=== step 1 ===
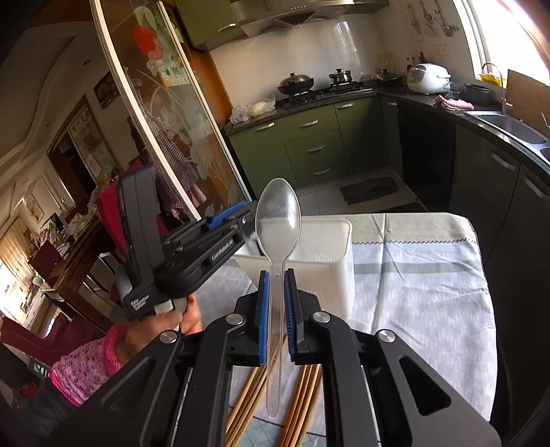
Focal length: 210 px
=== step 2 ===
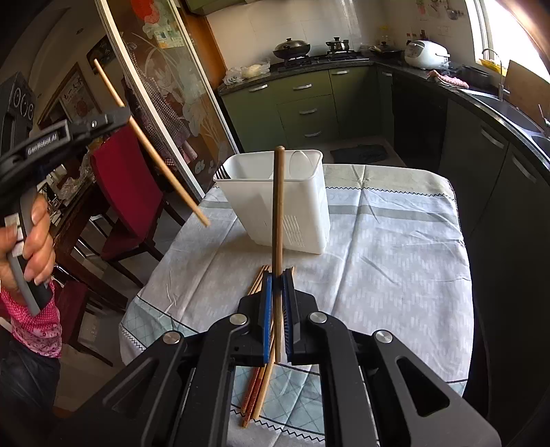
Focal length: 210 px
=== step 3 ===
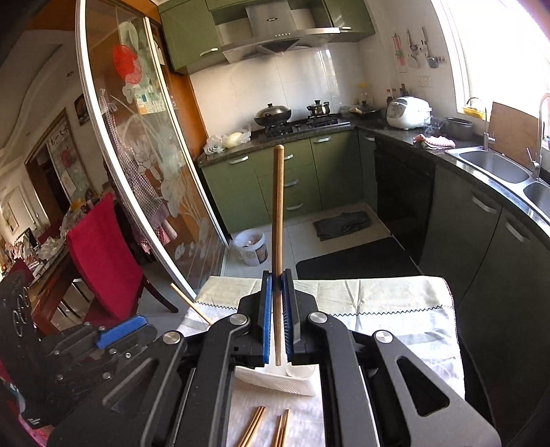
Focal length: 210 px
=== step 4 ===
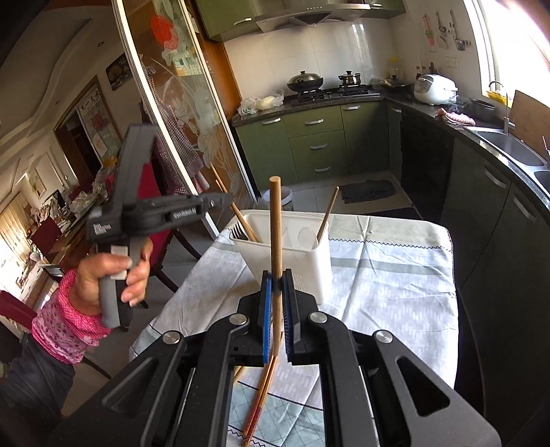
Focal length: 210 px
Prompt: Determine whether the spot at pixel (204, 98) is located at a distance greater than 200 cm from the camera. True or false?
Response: False.

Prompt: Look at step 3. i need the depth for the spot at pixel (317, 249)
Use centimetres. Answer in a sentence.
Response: Seen from the camera, the spot at pixel (317, 249) lies at a depth of 159 cm.

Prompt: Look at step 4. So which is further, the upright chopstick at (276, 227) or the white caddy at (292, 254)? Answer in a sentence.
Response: Comparing the white caddy at (292, 254) and the upright chopstick at (276, 227), the more distant object is the white caddy.

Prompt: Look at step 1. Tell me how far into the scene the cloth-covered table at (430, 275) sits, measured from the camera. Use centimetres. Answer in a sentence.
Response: The cloth-covered table at (430, 275) has a depth from the camera of 28 cm.

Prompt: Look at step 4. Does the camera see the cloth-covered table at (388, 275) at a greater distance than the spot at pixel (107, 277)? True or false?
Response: True.

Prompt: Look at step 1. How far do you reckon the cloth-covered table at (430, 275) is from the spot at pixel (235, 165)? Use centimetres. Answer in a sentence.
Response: A straight line from the cloth-covered table at (430, 275) to the spot at pixel (235, 165) would be 160 cm long.

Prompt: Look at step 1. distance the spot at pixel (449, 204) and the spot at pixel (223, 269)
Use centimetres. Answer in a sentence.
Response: As the crow flies, the spot at pixel (449, 204) to the spot at pixel (223, 269) is 116 cm.

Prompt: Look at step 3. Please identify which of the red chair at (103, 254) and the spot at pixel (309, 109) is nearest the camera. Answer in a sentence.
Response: Weighing the red chair at (103, 254) against the spot at pixel (309, 109) for camera distance, the nearer is the red chair at (103, 254).

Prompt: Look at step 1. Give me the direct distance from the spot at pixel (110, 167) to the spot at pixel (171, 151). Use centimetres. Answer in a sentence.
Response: The spot at pixel (110, 167) and the spot at pixel (171, 151) are 242 cm apart.

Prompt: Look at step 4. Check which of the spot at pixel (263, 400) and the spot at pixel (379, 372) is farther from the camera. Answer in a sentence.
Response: Of the spot at pixel (263, 400) and the spot at pixel (379, 372), the camera is farther from the spot at pixel (263, 400).

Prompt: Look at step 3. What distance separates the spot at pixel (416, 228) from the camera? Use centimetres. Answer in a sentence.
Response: Looking through the camera, the spot at pixel (416, 228) is about 102 cm away.

